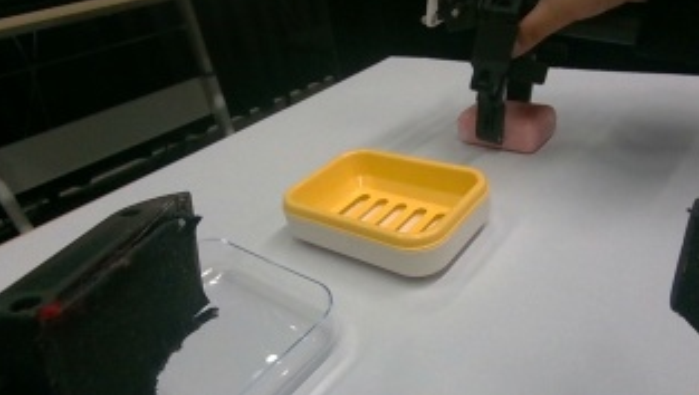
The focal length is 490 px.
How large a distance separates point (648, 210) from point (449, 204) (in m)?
0.135

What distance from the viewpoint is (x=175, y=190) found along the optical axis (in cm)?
47.3

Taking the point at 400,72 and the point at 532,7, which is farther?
the point at 400,72

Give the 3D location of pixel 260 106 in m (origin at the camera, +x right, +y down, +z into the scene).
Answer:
(-0.404, -0.420, 2.269)

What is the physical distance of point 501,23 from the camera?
1.147ft

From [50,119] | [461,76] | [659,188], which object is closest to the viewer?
[659,188]

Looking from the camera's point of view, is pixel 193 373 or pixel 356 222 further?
pixel 356 222

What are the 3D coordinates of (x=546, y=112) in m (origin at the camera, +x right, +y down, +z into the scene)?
(0.172, -0.074, 0.410)

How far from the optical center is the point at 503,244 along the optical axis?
1.028 feet

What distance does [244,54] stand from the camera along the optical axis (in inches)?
84.94

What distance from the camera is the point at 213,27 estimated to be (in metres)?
2.050

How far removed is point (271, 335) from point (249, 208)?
158 millimetres

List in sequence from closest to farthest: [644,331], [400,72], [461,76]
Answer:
[644,331], [461,76], [400,72]

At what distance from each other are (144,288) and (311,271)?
256mm

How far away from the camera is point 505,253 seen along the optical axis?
11.98 inches

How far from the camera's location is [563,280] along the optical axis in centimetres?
27.4

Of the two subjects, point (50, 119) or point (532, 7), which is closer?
point (532, 7)

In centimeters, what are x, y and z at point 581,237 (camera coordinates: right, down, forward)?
(15.1, 2.6, 30.2)

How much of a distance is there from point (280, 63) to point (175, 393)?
2.126 metres

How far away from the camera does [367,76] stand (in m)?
0.686

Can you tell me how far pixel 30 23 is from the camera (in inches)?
46.74

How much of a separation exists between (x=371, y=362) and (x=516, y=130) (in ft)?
0.813

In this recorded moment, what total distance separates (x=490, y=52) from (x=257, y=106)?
1997mm
